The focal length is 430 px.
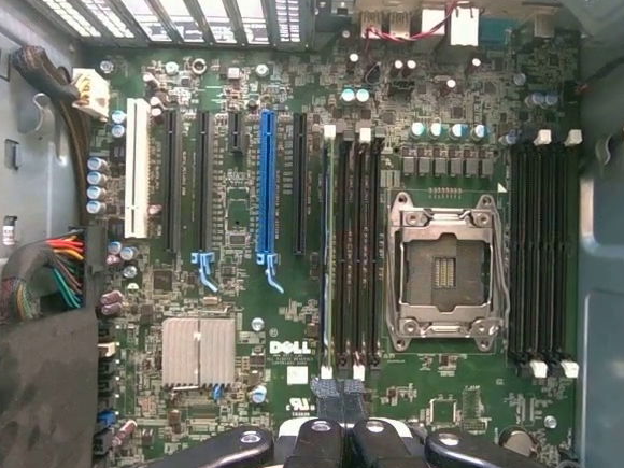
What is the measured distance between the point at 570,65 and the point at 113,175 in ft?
1.04

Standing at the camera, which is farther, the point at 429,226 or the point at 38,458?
the point at 429,226

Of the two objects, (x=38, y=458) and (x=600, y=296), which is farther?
(x=600, y=296)

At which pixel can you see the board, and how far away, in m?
(243, 213), 0.279 m

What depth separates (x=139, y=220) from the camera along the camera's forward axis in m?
0.27

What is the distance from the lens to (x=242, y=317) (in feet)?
0.91

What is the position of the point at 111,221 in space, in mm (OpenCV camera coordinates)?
(-129, -8, 272)

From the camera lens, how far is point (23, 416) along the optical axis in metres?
0.19

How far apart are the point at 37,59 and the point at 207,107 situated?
0.314 ft

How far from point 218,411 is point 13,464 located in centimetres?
11.8

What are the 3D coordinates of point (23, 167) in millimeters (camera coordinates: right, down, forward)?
(-154, -36, 226)

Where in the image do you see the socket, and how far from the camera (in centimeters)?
(443, 268), 27.8 centimeters

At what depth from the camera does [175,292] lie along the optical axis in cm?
27.7

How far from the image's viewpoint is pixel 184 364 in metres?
0.27

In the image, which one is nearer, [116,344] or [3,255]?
[3,255]

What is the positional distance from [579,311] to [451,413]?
0.11 meters

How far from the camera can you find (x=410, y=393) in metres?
0.28

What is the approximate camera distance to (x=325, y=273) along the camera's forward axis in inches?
10.82

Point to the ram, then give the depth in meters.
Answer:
(327, 251), 0.274 meters

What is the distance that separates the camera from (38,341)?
0.20 m
